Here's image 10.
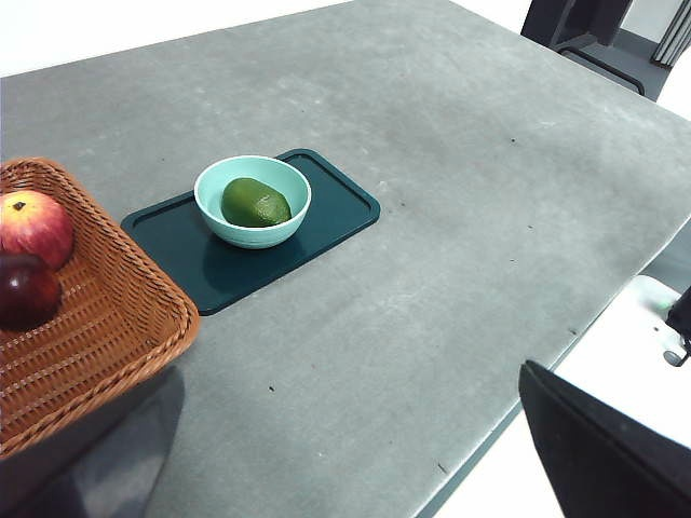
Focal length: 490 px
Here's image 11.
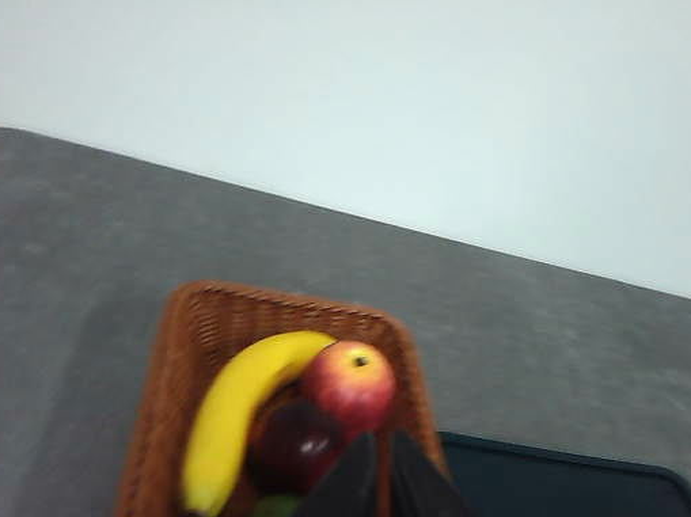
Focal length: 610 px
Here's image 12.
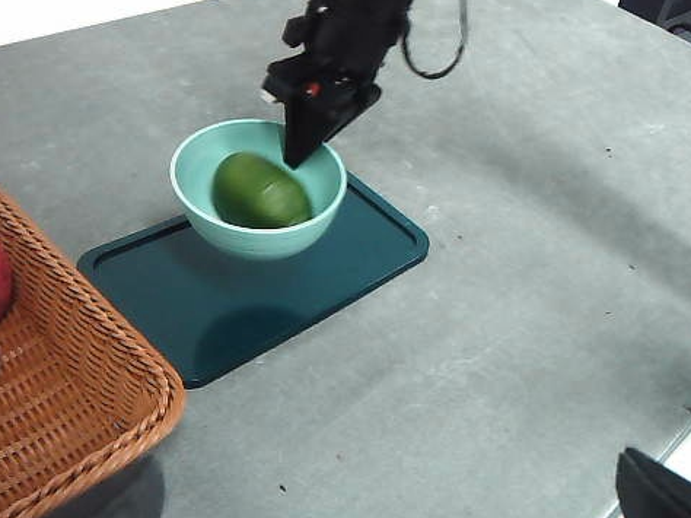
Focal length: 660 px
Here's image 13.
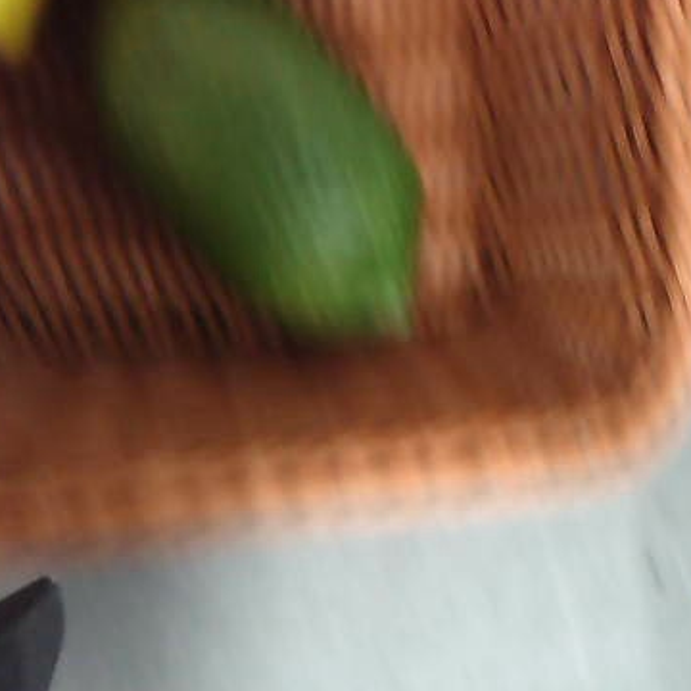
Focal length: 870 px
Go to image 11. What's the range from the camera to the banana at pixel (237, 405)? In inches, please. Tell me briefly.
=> The depth of the banana at pixel (237, 405) is 16.2 inches.
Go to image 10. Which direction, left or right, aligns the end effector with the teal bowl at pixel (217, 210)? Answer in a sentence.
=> In the photo, the teal bowl at pixel (217, 210) is found to the left of the gripper.
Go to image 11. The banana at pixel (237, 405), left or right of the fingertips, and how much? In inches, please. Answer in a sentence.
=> Seen from the wrist camera, the banana at pixel (237, 405) is offset from the fingertips by 3.8 inches to the left.
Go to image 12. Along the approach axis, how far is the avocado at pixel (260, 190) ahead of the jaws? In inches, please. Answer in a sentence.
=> Depth-wise, along the approach, the avocado at pixel (260, 190) lies in front of the fingers by 15.8 inches.
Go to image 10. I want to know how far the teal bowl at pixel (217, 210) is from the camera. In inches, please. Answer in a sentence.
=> Along the camera's viewing axis, the teal bowl at pixel (217, 210) is 21.2 inches out.
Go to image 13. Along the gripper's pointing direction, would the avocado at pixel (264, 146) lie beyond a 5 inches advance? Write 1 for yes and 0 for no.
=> 0
